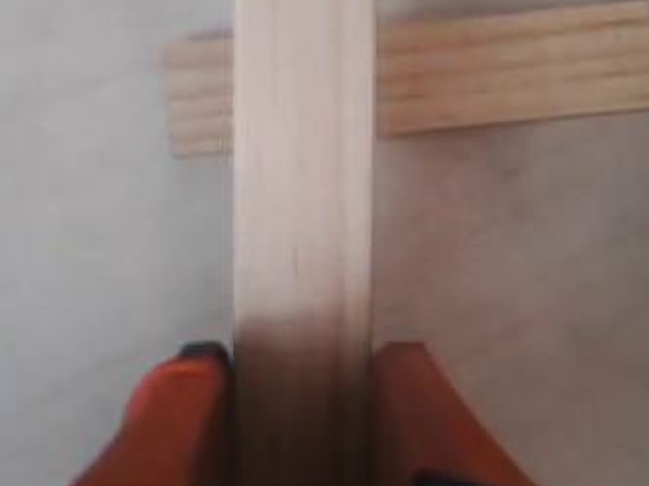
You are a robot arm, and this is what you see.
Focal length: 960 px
Question: Depth reading at the spot at pixel (349,418)? (in millimetres)
Answer: About 98 mm.

Question: Give me the range from the camera to the spot at pixel (422,210). (in millimetres)
Answer: About 165 mm.

Question: Based on this photo, what's the distance between the spot at pixel (349,418) and the spot at pixel (169,453)? (in millimetres)
Answer: About 19 mm.

